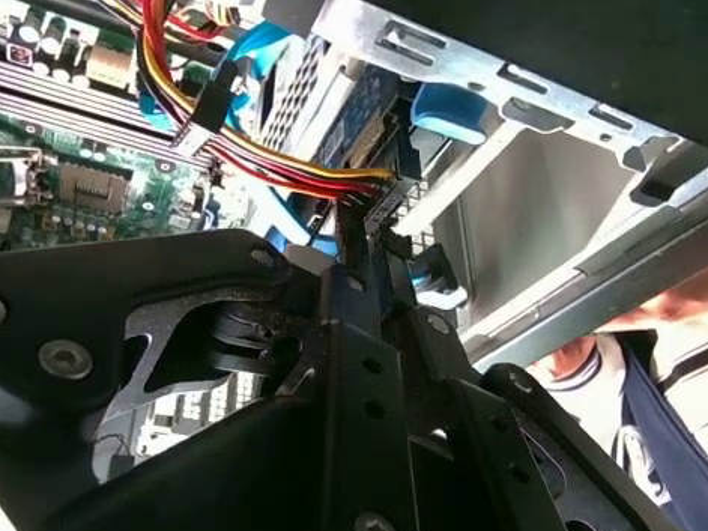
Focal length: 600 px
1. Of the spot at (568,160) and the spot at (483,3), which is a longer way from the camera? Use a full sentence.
Depth comparison of the spot at (568,160) and the spot at (483,3): the farther is the spot at (568,160).
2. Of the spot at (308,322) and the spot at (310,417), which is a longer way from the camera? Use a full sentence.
Depth comparison of the spot at (308,322) and the spot at (310,417): the farther is the spot at (308,322).
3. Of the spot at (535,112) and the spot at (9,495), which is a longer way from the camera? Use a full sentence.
Depth comparison of the spot at (535,112) and the spot at (9,495): the farther is the spot at (535,112).
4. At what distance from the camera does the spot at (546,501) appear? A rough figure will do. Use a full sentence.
The camera sees the spot at (546,501) at a depth of 3 inches.
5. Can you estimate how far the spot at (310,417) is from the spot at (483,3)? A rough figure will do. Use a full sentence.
The segment joining the spot at (483,3) and the spot at (310,417) has a length of 3 inches.
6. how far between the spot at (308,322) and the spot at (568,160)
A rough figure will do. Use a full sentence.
A string stretched from the spot at (308,322) to the spot at (568,160) would measure 6 inches.
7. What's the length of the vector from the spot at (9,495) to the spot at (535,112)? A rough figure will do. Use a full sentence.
The Euclidean distance from the spot at (9,495) to the spot at (535,112) measures 5 inches.
